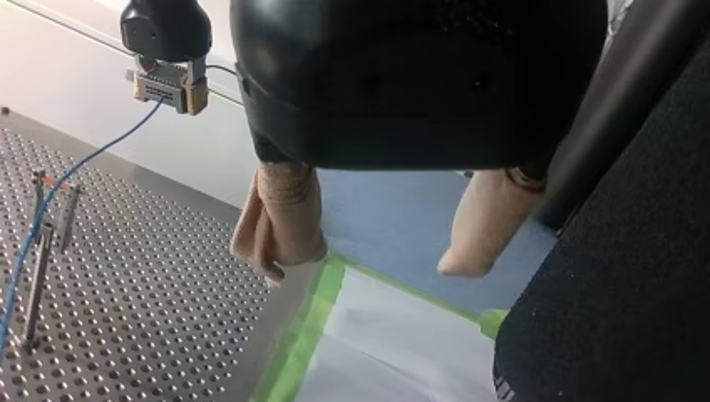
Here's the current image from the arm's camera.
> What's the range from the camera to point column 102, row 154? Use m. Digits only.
0.786
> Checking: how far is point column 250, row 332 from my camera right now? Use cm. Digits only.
57.4
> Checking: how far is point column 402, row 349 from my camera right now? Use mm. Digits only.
679
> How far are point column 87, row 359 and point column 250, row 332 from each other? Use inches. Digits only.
6.6
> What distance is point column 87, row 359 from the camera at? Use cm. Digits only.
45.8
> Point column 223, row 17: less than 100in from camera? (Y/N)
Y
